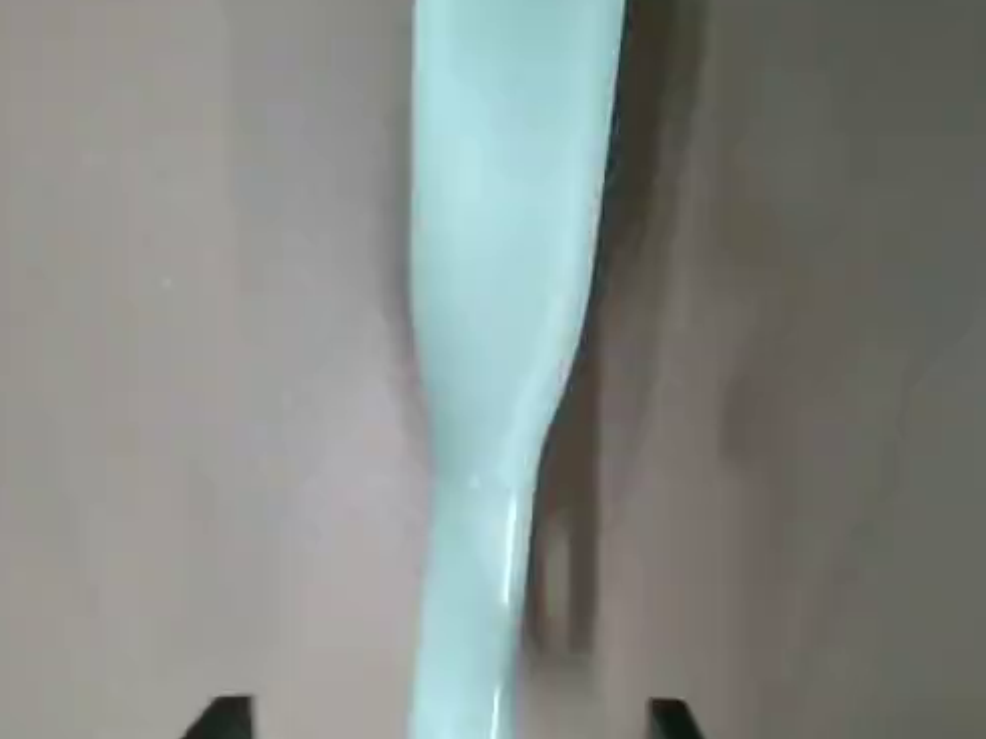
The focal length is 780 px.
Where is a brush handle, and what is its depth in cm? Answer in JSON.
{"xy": [462, 697], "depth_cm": 17.5}
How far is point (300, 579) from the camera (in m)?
0.25
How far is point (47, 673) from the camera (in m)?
0.28
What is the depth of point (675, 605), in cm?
23.6
